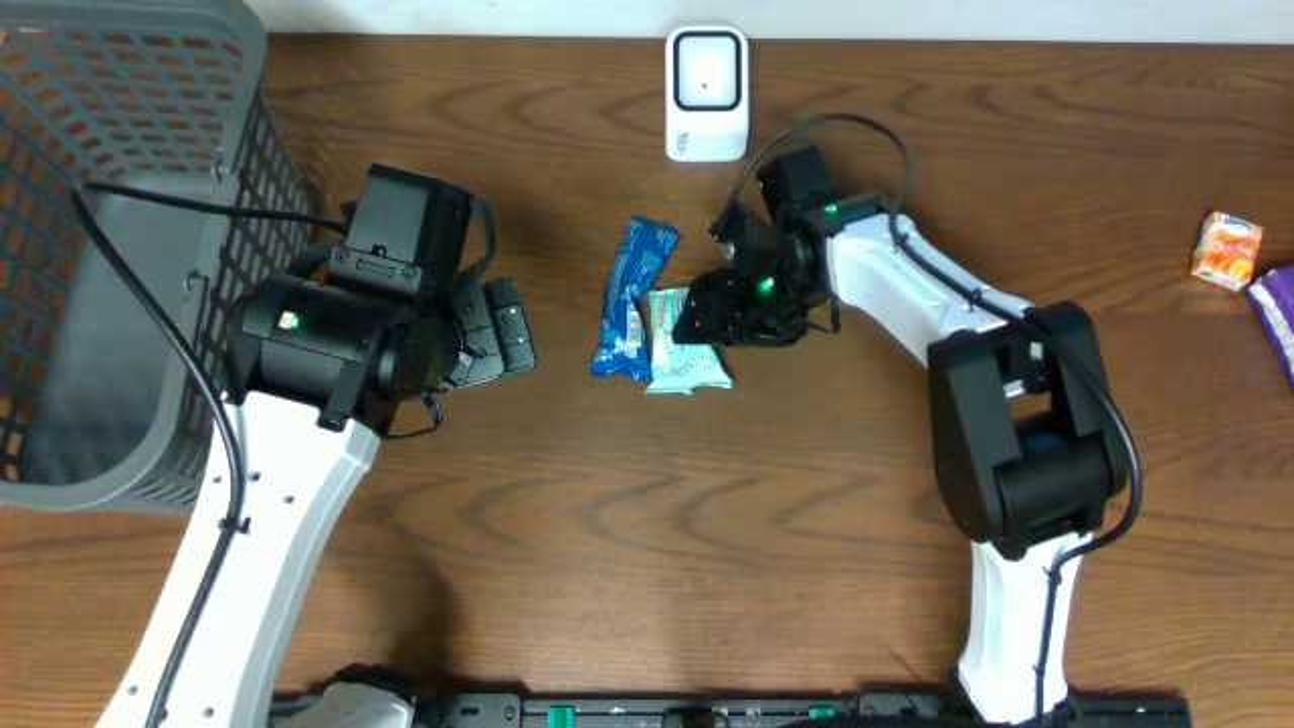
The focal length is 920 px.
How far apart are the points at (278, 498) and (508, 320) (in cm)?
24.8
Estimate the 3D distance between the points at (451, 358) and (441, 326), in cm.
2.7
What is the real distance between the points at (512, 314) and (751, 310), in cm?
28.8
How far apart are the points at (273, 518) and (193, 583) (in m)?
0.042
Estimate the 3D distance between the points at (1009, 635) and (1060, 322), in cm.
22.0
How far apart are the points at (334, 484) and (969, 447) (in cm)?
34.0
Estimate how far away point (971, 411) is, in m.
0.519
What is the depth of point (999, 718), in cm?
66.0
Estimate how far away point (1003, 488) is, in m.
0.526
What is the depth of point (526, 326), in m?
0.631
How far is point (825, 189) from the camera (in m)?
0.777
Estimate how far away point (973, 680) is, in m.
0.681
